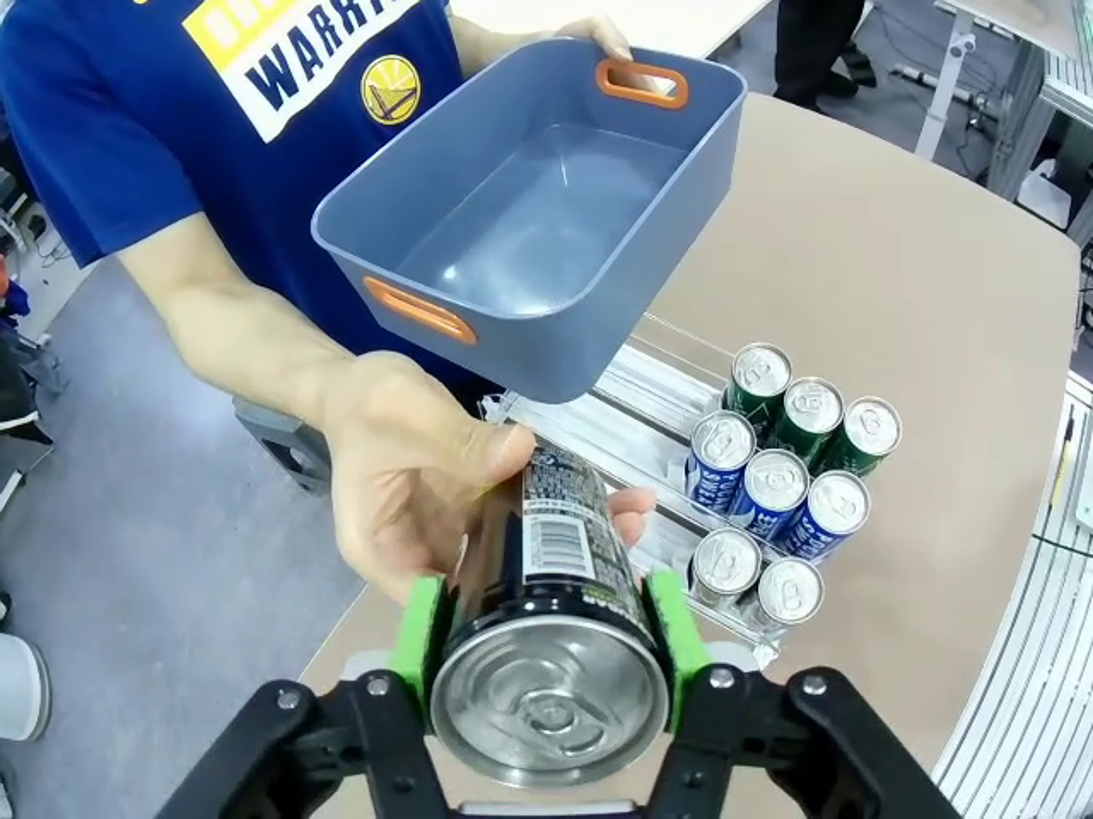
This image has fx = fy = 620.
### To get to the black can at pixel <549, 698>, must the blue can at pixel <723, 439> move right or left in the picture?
left

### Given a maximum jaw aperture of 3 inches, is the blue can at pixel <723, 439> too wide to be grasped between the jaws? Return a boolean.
false

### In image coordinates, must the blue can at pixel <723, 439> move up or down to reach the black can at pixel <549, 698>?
down

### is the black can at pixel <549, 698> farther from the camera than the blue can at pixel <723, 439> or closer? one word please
closer

